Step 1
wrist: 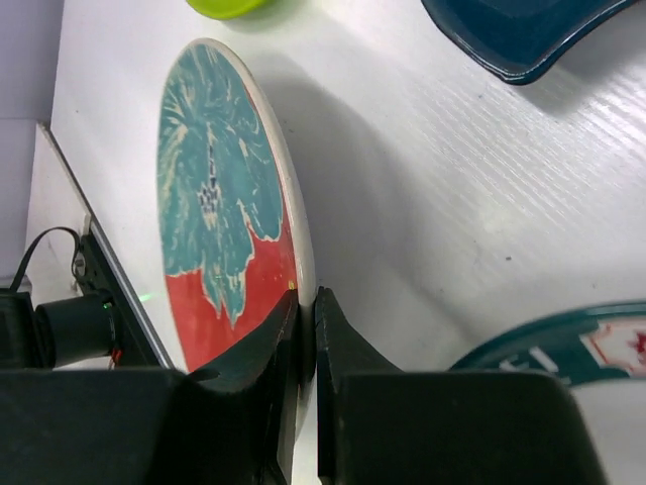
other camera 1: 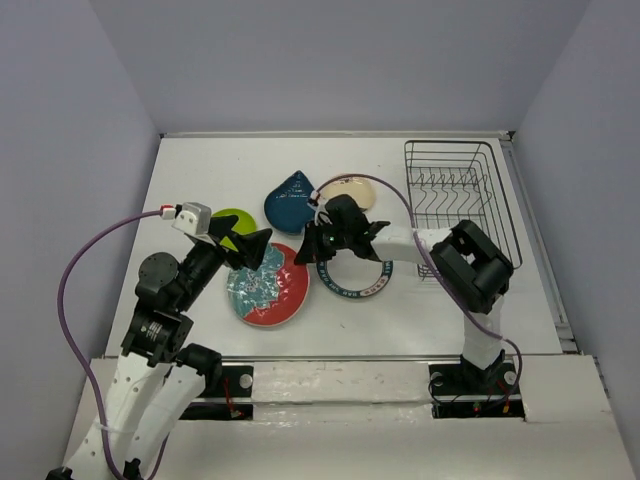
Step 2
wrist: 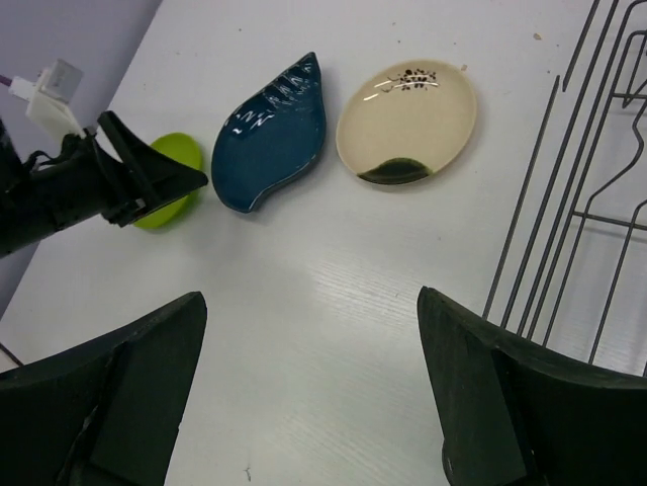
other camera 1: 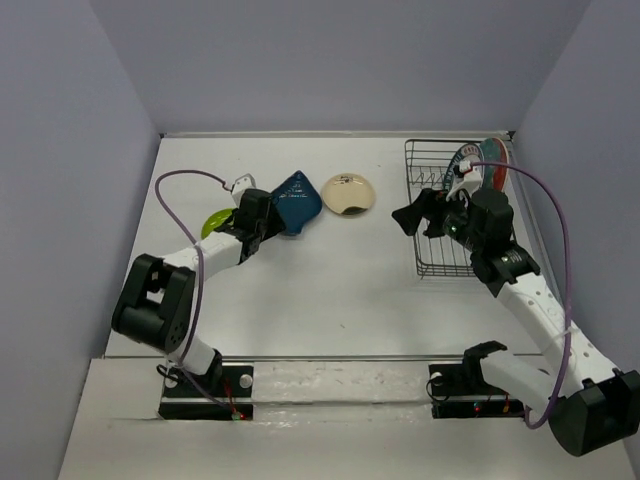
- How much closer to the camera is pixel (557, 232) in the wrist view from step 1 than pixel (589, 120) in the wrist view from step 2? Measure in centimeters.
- 21.3 cm.
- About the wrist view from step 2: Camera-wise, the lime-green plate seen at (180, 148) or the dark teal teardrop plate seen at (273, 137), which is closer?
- The dark teal teardrop plate.
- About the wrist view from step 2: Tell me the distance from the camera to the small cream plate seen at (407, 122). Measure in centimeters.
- 43.1 cm.
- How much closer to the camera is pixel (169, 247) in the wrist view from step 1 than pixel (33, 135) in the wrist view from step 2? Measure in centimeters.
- 40.8 cm.
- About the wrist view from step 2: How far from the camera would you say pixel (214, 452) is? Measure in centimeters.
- 41.5 cm.
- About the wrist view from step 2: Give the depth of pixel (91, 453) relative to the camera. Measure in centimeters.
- 7.6 cm.
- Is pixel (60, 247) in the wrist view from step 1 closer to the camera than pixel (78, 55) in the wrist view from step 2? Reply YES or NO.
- YES.
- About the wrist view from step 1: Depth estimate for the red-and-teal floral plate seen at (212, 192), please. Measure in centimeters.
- 22.9 cm.
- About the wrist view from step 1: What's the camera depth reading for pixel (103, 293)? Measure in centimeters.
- 39.6 cm.
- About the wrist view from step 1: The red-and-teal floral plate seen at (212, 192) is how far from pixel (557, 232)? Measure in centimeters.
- 17.4 cm.
